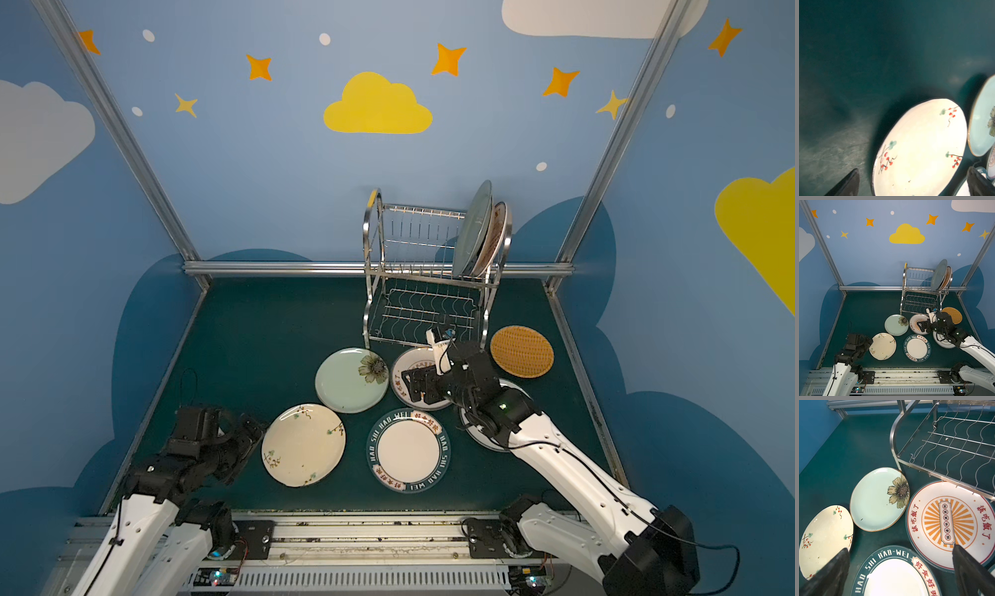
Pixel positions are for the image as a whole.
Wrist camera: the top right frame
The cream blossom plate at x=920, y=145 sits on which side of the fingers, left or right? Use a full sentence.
To grasp the cream blossom plate at x=920, y=145, the jaws have to slide right.
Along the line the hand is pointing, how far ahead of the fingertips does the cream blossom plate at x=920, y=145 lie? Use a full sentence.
Ignoring sideways offset, the cream blossom plate at x=920, y=145 is ahead of the fingertips along the tool axis by 8.5 centimeters.
